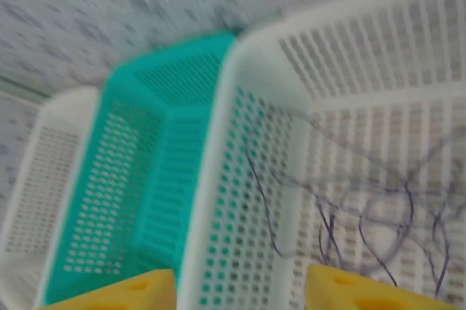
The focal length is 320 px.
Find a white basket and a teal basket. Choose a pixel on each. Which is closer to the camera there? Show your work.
White basket: at (52, 159), depth ≈ 63.1 cm
Teal basket: at (125, 226), depth ≈ 47.6 cm
Comparison: 47.6 < 63.1
Answer: teal basket
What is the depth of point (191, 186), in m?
0.436
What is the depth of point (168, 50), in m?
0.373
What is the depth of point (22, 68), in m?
0.550
